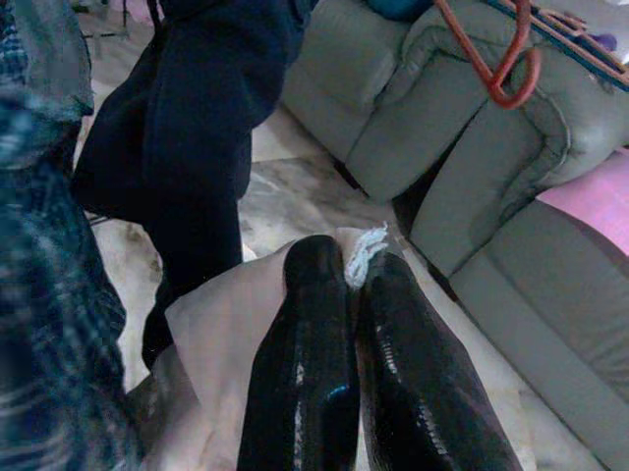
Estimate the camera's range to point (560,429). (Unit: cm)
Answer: 93.1 cm
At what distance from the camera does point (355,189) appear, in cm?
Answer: 117.9 cm
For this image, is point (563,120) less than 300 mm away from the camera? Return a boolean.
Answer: false
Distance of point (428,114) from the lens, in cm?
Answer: 89.1 cm
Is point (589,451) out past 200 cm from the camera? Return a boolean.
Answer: false
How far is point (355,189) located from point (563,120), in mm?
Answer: 578 mm
